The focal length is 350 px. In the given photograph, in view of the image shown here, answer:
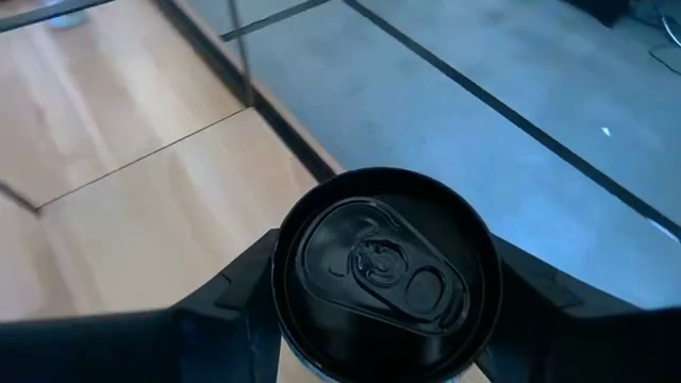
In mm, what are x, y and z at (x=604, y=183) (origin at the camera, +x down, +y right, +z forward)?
(-39, 1087, 1405)

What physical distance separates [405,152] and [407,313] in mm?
1405

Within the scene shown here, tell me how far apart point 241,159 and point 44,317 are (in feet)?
0.66

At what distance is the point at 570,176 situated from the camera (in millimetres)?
1413

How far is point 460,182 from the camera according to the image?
1371 millimetres

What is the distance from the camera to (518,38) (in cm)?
190.5

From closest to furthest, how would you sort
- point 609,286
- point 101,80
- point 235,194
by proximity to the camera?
1. point 235,194
2. point 101,80
3. point 609,286

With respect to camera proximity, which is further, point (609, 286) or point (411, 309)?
point (609, 286)

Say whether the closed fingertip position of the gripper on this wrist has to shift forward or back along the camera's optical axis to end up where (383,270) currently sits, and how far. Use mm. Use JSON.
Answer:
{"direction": "back", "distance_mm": 29}

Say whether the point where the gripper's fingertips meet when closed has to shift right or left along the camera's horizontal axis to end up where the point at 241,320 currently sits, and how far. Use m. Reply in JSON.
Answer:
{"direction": "left", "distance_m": 0.027}

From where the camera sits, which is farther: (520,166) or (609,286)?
(520,166)

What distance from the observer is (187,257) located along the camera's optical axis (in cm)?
25.9

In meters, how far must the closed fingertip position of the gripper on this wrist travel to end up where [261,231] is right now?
0.18

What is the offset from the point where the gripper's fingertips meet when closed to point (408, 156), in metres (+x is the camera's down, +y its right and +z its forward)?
(-0.168, 0.268, 1.323)

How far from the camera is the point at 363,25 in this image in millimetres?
1928

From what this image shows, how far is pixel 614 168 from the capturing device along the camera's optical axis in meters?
1.44

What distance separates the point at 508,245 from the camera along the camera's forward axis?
0.278 feet

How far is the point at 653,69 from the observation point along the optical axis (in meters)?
1.79

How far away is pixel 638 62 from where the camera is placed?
5.978ft

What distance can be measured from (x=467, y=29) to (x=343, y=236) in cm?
220.0

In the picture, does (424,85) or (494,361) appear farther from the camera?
(424,85)

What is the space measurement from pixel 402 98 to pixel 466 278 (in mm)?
1630

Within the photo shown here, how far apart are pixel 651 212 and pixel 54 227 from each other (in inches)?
70.90

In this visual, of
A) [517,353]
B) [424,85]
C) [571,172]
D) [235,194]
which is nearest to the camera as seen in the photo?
[517,353]

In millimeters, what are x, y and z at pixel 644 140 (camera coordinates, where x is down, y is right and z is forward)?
(-233, 1359, 1528)

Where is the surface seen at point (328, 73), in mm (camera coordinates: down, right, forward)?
(-586, -63, 1696)

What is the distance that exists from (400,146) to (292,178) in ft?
3.97
